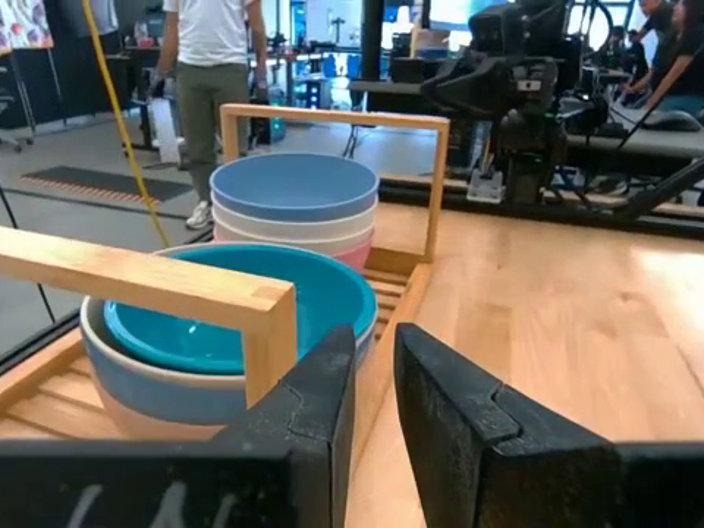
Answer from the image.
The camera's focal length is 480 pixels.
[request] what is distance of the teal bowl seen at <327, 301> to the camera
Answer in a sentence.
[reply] The teal bowl seen at <327, 301> appears at a camera distance of 30.6 cm.
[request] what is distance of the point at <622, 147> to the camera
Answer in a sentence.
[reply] The point at <622, 147> appears at a camera distance of 95.0 cm.
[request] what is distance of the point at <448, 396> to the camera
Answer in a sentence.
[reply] The point at <448, 396> appears at a camera distance of 7.1 cm.
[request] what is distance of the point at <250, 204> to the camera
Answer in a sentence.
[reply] The point at <250, 204> appears at a camera distance of 36.0 cm.
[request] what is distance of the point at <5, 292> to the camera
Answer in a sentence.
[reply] The point at <5, 292> appears at a camera distance of 204.2 cm.
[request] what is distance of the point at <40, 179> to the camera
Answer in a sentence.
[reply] The point at <40, 179> appears at a camera distance of 339.2 cm.
